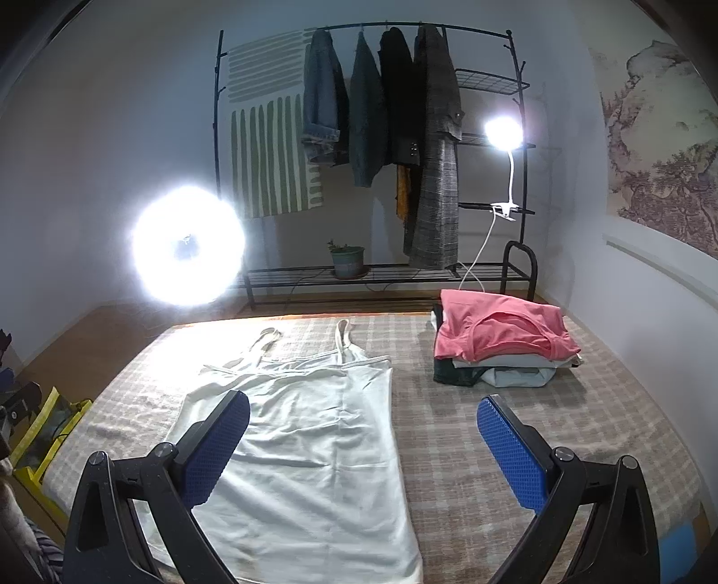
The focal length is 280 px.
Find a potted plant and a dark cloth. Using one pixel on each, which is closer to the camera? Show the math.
Potted plant: at (348, 258), depth ~ 119.4 cm
Dark cloth: at (404, 98), depth ~ 75.1 cm
Depths: 75.1 < 119.4
Closer: dark cloth
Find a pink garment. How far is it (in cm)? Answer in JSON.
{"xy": [482, 325], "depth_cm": 46.3}
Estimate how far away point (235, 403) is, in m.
0.096
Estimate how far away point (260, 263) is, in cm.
167.6
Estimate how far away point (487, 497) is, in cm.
24.2
